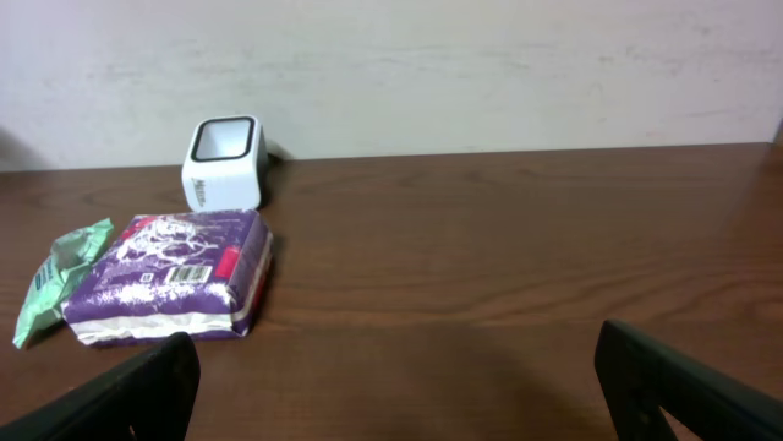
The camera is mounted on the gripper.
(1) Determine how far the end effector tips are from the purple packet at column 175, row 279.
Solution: around 25.7 cm
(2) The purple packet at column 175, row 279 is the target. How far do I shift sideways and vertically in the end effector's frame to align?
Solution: left: 16.0 cm / down: 9.4 cm
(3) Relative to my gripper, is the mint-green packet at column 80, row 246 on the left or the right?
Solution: left
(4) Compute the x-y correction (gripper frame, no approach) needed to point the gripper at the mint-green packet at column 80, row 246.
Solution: left: 28.9 cm / down: 10.5 cm
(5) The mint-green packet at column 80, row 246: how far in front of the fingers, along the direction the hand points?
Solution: around 24.9 cm
